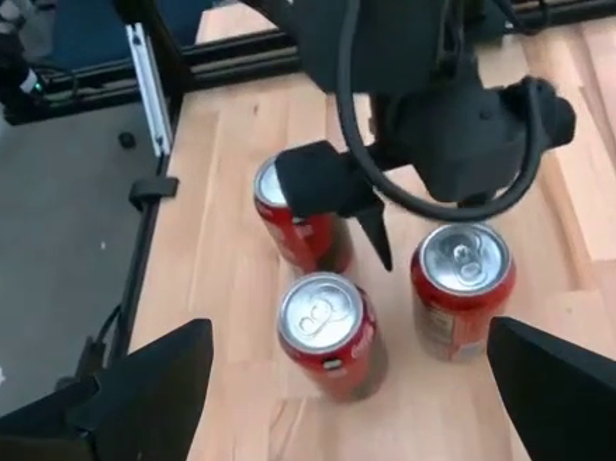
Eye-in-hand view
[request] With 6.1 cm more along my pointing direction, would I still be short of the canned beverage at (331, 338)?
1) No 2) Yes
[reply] 2) Yes
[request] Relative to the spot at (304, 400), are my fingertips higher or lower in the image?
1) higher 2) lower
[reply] 1) higher
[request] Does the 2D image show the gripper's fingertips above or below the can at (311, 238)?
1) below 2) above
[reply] 1) below
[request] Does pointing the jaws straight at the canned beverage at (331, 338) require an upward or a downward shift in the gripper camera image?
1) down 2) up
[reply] 1) down
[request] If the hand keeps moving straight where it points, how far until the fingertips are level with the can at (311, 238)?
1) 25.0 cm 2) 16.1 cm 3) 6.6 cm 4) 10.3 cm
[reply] 1) 25.0 cm
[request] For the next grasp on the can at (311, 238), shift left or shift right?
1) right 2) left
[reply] 2) left
